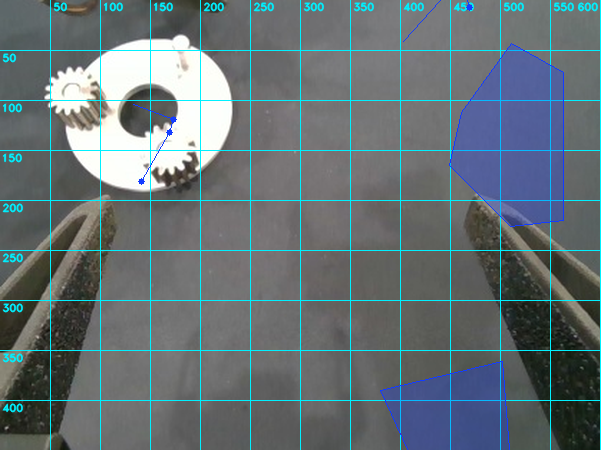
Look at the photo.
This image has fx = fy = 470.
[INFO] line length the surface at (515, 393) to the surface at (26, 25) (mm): 504
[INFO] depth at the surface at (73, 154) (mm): 368
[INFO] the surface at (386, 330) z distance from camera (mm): 343
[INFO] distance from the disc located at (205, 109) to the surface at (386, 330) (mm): 225
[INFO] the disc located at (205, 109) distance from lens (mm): 381
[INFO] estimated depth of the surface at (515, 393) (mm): 337
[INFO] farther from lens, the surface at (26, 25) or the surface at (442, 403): surface at (26, 25)
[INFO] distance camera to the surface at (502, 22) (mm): 430
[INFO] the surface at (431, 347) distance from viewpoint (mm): 342
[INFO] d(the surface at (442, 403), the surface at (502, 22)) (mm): 326
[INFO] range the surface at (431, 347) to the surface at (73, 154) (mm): 317
